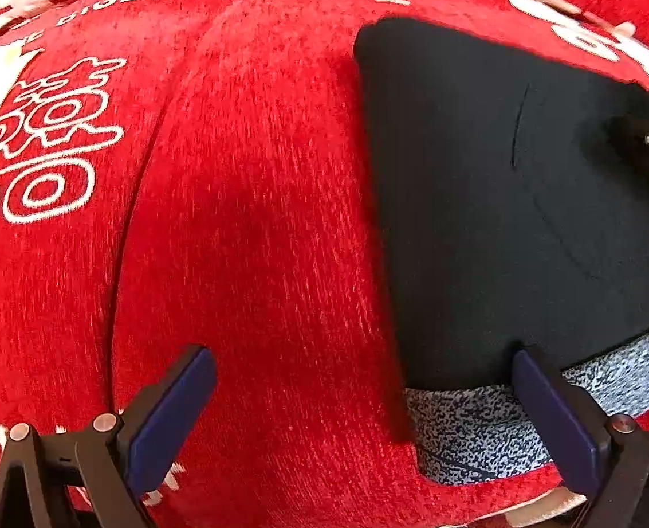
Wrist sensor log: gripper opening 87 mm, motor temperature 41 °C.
**Which is the far one, the spot near (243, 197) or the point at (313, 410)? Use a full sentence.**
Comparing the point at (313, 410) and the spot near (243, 197), the more distant object is the spot near (243, 197).

**Give the 3D distance separating the point at (106, 294) and the point at (331, 400). Use a full sentence.**
As the crow flies, the point at (106, 294) to the point at (331, 400) is 5.2 in.

**I'd like the distance from the camera to the point at (562, 209). Use a full sentence.**
In this image, the depth of the point at (562, 209) is roughly 4.7 in.

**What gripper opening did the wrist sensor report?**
The gripper opening was reported as 87 mm.

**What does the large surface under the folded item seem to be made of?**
It seems to be made of a soft, fuzzy fabric.

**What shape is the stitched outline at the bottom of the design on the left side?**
An oval ring

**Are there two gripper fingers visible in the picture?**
Yes, there are two.

**please estimate depth for the point at (331, 400)
Use a full sentence.**
Looking through the camera, the point at (331, 400) is about 5.7 in away.

